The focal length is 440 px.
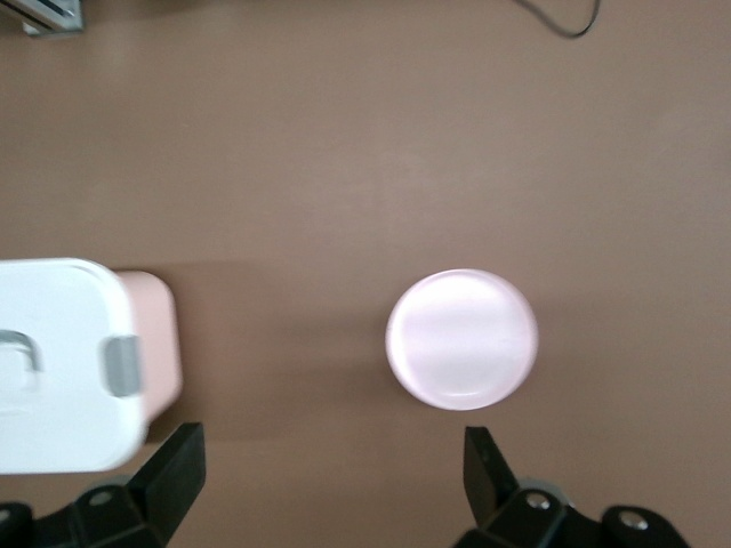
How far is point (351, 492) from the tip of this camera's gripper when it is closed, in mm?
519

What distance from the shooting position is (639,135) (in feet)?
1.804

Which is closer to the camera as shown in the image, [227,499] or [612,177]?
[612,177]

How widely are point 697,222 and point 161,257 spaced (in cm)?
71.0

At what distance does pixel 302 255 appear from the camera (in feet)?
1.975

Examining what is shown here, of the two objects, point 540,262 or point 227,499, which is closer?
point 540,262

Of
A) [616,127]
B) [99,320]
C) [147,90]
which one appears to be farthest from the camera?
[147,90]

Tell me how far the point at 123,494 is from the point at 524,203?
0.551 metres

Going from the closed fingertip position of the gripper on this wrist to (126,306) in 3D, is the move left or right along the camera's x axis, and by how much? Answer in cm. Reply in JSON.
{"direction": "left", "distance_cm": 25.2}

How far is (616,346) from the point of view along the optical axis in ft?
1.875

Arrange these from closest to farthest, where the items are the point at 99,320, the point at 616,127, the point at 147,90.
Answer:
the point at 99,320 → the point at 616,127 → the point at 147,90

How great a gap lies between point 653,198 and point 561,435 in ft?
1.083

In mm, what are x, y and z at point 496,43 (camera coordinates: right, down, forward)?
(162, -296, 558)

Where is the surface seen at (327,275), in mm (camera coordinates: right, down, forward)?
(-56, -1, 601)

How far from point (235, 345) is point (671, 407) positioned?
0.587 metres

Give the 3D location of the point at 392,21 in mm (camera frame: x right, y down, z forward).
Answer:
(31, -330, 568)

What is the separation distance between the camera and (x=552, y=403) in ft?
1.919

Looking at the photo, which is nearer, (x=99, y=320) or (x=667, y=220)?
(x=99, y=320)

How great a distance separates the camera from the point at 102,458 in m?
0.487

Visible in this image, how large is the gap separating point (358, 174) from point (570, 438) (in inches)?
17.82

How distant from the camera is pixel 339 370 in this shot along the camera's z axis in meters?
0.609

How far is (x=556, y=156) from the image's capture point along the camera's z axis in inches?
22.09

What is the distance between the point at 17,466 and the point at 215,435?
0.224 metres

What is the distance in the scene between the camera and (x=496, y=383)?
584 mm

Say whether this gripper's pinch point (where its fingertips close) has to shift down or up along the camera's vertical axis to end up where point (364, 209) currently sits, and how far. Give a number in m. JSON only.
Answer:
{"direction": "up", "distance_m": 0.149}

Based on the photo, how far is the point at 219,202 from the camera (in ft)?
1.992

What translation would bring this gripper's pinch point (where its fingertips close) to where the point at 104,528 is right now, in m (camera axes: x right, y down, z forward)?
(-0.047, -0.005, -0.068)
